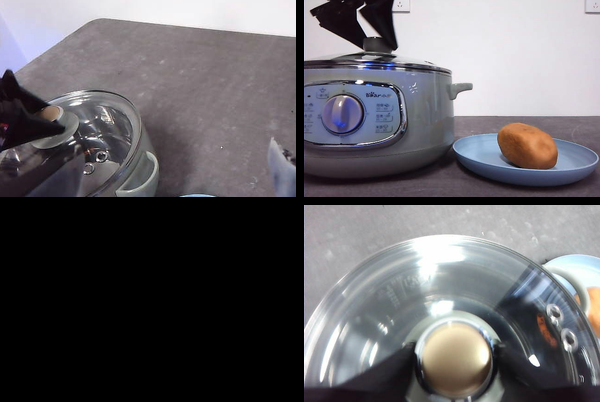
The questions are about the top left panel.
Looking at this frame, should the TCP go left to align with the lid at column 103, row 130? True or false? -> True.
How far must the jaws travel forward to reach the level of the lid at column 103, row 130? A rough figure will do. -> 365 millimeters.
